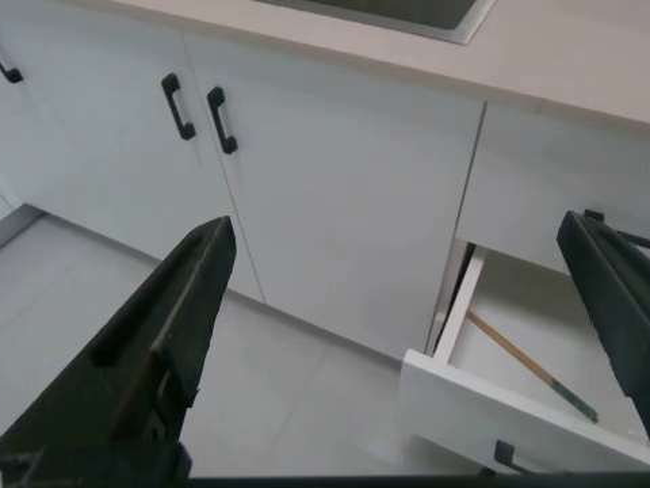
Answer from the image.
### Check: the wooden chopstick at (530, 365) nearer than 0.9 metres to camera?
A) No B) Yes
B)

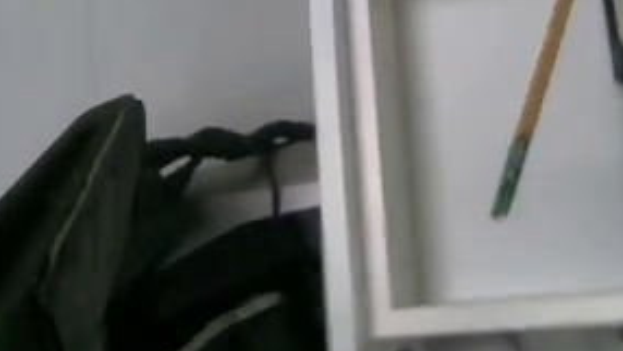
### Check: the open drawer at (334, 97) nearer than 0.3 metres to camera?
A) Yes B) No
B)

